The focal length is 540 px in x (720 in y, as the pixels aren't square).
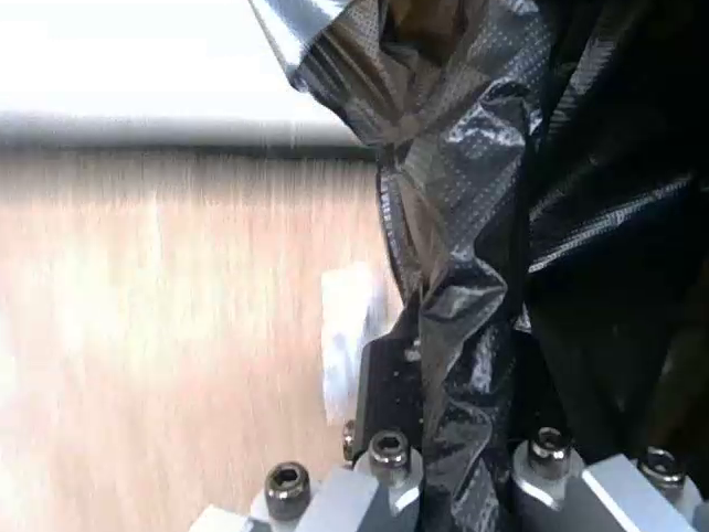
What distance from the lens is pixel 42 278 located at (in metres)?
0.496

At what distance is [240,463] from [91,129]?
308mm

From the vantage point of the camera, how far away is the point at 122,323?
0.478 meters

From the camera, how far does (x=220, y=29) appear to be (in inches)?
19.67

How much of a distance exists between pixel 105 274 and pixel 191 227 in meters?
0.082

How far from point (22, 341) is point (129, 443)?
0.397ft

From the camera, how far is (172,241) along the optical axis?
527 millimetres

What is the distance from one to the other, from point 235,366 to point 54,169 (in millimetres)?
258

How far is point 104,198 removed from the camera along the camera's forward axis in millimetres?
547

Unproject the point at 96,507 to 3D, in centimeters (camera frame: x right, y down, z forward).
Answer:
(-18.6, 13.1, 40.1)

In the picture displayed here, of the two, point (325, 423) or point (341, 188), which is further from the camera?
point (341, 188)

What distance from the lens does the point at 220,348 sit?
0.474m

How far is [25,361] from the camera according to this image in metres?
0.455

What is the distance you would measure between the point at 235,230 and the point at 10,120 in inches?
8.85

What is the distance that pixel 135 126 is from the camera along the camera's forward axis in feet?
1.836

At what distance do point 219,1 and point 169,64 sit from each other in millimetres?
71

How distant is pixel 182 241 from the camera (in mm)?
528

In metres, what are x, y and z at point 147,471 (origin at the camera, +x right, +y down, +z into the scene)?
(-0.155, 0.117, 0.416)

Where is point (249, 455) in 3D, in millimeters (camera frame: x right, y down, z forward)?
(-81, 111, 427)
